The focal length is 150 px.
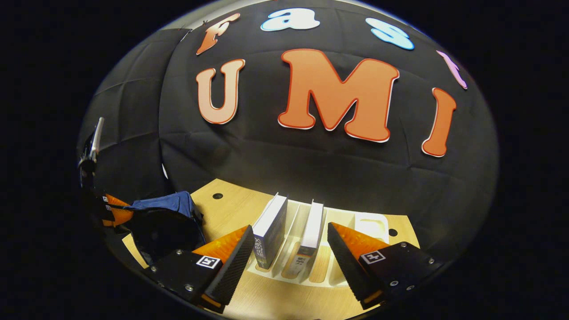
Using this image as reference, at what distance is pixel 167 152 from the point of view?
2.203 ft

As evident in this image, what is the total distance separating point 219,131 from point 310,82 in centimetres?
44.6

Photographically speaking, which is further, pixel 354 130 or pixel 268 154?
pixel 268 154

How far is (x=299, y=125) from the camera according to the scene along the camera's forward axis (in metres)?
0.440

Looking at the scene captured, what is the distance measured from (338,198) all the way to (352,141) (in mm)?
291

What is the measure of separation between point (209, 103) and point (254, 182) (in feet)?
1.549

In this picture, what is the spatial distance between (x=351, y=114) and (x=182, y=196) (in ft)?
2.175

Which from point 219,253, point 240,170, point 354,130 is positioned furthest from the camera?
point 240,170

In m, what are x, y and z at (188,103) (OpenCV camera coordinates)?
(-0.477, -0.333, 0.517)

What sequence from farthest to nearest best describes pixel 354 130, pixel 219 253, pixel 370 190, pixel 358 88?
pixel 370 190 > pixel 354 130 > pixel 358 88 > pixel 219 253

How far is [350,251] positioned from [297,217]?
34.1 centimetres

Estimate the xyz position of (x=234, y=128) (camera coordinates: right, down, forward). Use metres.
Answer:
(-0.212, -0.164, 0.539)

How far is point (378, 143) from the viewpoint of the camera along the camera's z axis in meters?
0.372

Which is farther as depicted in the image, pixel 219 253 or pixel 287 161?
pixel 287 161

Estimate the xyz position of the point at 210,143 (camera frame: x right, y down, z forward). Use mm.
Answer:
(-375, -115, 631)

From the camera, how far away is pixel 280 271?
0.298 m

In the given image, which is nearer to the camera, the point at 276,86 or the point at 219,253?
the point at 219,253

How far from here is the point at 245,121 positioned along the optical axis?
0.503 m

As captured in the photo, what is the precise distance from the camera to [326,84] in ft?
1.115

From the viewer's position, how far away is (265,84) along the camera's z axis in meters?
0.407

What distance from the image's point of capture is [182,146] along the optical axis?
2.154ft

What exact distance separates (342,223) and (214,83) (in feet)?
2.491

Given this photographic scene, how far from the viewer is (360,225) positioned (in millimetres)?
298
